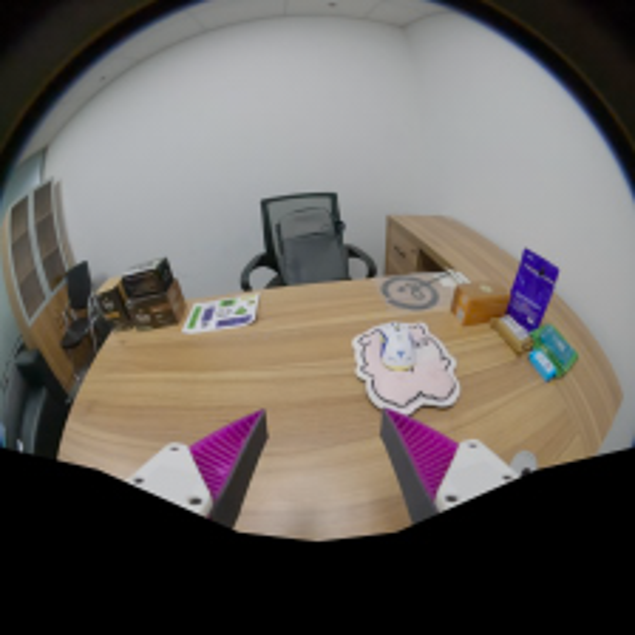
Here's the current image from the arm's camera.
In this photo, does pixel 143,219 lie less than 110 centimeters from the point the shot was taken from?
No.
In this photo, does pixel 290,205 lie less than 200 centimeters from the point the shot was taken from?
Yes.
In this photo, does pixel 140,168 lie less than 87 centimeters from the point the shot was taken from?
No.
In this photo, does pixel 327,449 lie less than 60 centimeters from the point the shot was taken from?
Yes.
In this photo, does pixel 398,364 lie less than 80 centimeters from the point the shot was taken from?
Yes.
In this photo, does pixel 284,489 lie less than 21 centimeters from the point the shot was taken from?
No.
